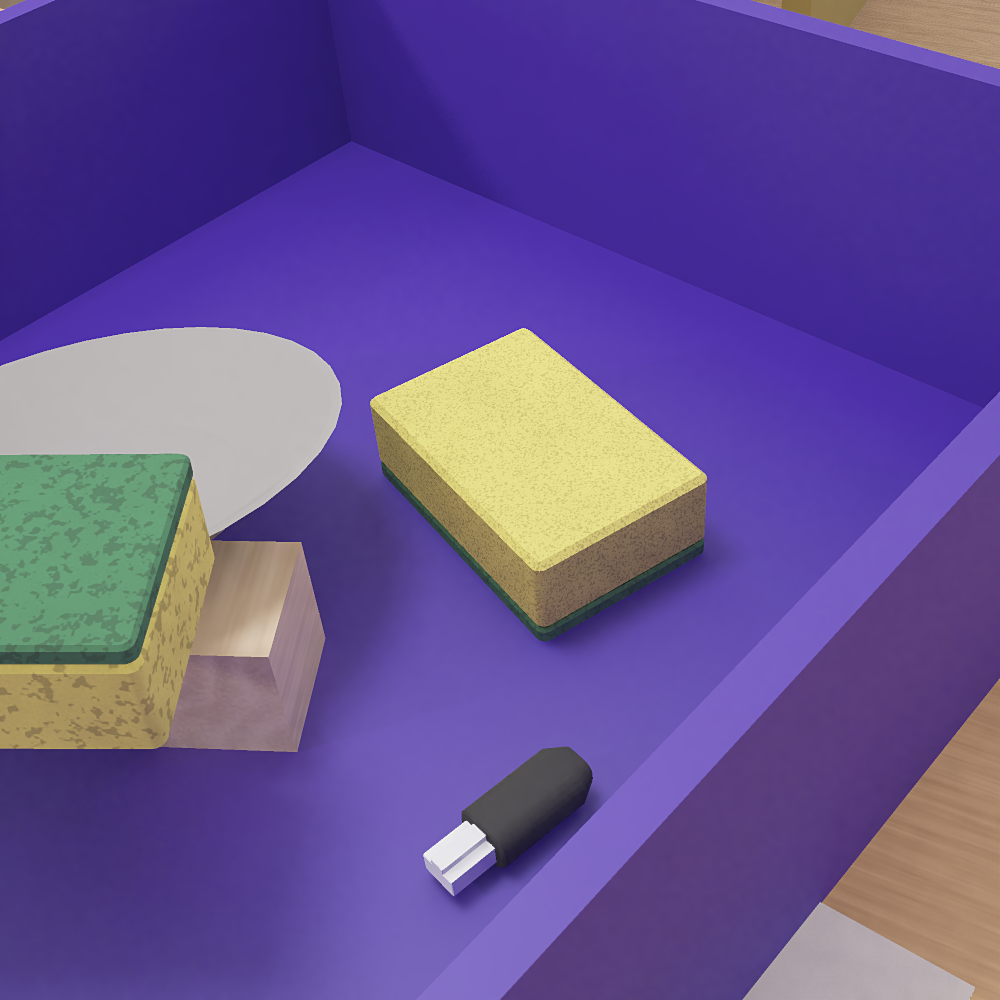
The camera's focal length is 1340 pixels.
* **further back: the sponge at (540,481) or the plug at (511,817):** the sponge
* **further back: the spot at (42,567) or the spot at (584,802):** the spot at (584,802)
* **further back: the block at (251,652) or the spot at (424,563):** the spot at (424,563)
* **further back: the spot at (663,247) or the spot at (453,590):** the spot at (663,247)
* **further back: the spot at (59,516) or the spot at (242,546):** the spot at (242,546)
